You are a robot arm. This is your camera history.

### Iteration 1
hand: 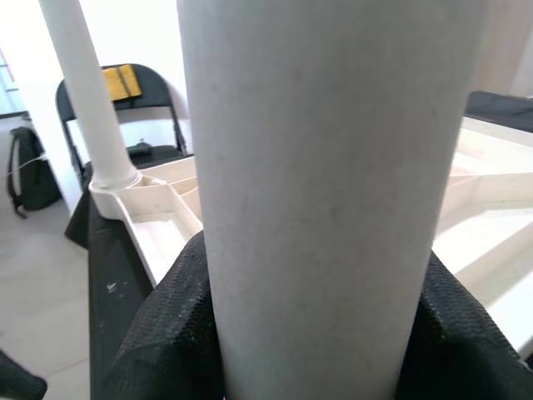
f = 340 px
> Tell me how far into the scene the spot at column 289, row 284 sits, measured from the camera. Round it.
5 cm

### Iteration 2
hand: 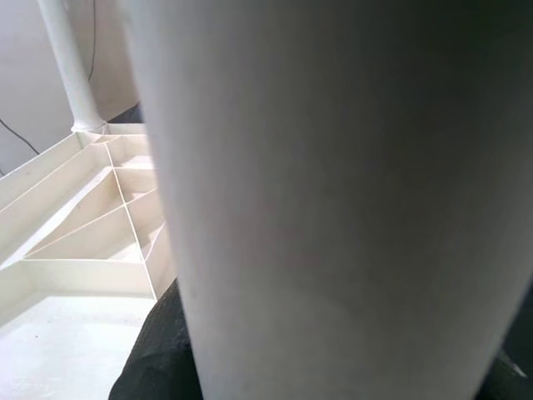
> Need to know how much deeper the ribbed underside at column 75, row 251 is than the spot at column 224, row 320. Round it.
24 cm
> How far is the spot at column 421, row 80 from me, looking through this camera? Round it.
4 cm
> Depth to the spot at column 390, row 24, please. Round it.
4 cm
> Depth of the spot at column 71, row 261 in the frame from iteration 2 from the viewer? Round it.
28 cm
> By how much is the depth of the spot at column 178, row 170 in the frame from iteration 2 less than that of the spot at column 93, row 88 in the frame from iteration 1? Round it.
29 cm
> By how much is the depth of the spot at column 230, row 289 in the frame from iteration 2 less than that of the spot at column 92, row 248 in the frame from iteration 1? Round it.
28 cm
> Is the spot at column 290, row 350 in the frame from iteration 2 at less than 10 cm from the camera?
Yes
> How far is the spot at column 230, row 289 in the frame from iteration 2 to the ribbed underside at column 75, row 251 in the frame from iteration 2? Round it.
30 cm
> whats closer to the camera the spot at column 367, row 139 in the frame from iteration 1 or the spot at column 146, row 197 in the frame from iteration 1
The spot at column 367, row 139 in the frame from iteration 1
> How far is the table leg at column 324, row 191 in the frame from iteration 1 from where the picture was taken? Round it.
5 cm
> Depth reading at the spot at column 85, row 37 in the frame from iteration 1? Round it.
34 cm
